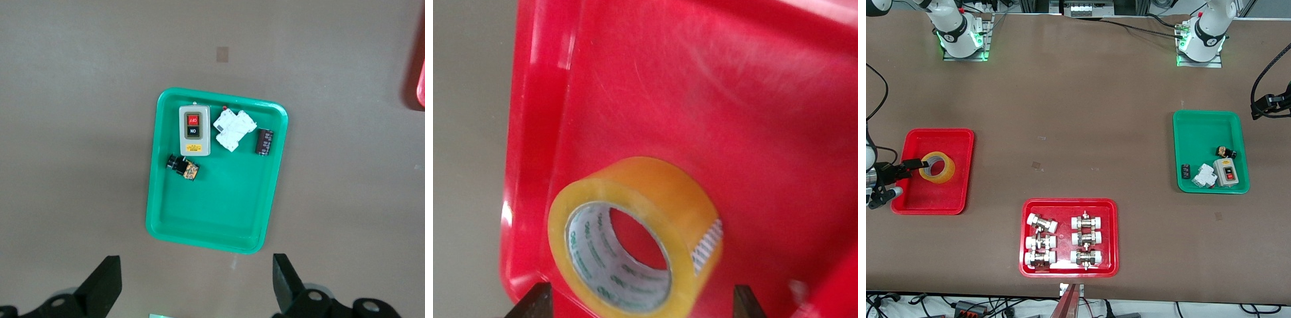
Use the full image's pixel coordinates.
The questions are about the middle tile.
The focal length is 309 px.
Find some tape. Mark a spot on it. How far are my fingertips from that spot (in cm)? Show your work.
Where the fingertips would meet: at (646, 292), depth: about 16.4 cm
Tape: at (637, 242), depth: about 24.9 cm
Forward = object depth - fingertip depth = 24.9 - 16.4 = 8.5 cm
Right of the fingertips: about -1.3 cm
Down from the fingertips: about -0.9 cm
Total distance = sqrt(forward^2 + right^2 + down^2) = sqrt(8.5^2 + (-1.3)^2 + (-0.9)^2) = 8.6 cm
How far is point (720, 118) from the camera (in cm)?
18.7
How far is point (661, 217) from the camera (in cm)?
17.1
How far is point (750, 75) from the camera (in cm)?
17.2
